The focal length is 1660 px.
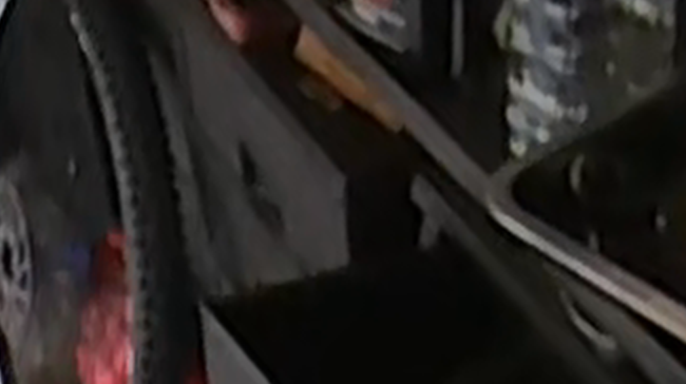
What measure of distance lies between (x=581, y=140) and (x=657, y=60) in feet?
0.267

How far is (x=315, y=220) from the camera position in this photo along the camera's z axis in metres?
1.231

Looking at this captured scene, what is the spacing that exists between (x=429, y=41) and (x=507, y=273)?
0.586 ft

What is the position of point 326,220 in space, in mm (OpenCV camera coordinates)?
(-12, 20, 1188)

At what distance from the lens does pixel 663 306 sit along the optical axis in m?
0.742

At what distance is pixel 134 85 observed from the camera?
1.504 metres

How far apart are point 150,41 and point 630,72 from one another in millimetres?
653

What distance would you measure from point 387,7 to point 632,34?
16.3 cm

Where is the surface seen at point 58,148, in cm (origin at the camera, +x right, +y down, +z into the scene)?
(-32.5, -5.0, 188.4)

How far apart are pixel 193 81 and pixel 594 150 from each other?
24.87 inches

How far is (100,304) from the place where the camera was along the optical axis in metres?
1.731

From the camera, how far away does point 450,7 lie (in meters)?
1.010

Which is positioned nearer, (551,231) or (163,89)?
(551,231)

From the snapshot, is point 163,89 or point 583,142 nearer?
point 583,142

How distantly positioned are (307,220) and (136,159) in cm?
28.5

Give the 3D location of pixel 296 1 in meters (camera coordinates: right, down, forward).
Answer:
(-0.033, -0.135, 1.183)

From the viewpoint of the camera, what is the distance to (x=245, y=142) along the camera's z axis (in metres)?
1.351

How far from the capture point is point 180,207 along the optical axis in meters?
1.495

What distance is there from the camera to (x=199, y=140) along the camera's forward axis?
1.478 meters

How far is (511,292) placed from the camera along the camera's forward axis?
1.104 m

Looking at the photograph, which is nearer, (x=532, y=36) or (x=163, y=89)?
(x=532, y=36)
